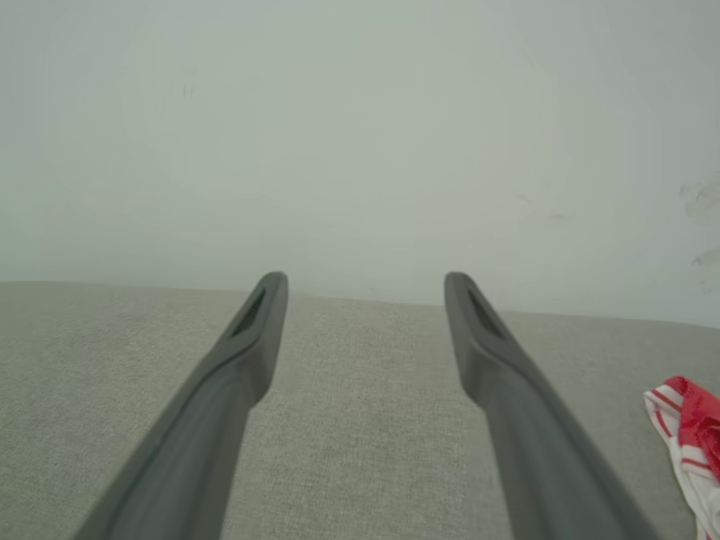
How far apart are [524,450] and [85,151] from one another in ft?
2.73

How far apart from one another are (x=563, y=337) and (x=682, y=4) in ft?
1.38

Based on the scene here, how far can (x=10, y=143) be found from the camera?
0.71 meters

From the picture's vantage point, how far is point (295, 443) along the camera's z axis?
281mm

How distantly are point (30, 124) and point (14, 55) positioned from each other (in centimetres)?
11.4

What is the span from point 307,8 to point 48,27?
17.40 inches

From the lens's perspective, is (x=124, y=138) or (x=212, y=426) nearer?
(x=212, y=426)

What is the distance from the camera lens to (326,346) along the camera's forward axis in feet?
1.28

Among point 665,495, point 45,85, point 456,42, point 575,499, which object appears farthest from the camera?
point 45,85

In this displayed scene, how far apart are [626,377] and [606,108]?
34.9cm

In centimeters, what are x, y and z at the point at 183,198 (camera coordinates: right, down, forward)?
(-30.2, -12.4, 67.2)

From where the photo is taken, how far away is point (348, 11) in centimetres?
51.5

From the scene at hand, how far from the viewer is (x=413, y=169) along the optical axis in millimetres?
576

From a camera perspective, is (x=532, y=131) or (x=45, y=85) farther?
(x=45, y=85)

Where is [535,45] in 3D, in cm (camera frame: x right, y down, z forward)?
(22.1, -28.4, 48.7)

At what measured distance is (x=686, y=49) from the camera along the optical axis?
45.4cm

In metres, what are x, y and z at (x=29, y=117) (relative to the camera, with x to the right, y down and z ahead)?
(-0.588, -0.272, 0.677)

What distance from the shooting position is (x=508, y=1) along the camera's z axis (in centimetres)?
47.4

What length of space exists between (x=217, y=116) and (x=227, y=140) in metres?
0.04

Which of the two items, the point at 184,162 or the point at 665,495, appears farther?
the point at 184,162

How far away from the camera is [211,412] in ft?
0.23

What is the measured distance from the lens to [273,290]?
100 mm

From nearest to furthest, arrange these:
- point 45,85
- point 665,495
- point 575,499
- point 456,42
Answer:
point 575,499 → point 665,495 → point 456,42 → point 45,85
